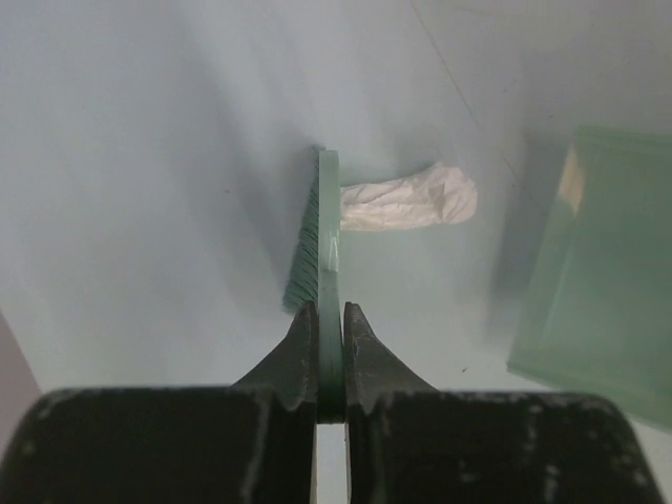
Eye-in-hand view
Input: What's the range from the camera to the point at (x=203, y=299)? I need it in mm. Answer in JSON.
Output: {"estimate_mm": 323}
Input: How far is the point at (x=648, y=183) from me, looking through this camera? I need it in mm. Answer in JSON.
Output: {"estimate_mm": 241}
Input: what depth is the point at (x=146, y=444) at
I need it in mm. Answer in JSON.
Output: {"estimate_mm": 42}
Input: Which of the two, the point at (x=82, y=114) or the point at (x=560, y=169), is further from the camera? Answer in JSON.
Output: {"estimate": "point at (x=82, y=114)"}
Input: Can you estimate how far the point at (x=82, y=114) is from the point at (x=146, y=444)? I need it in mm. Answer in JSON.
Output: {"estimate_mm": 355}
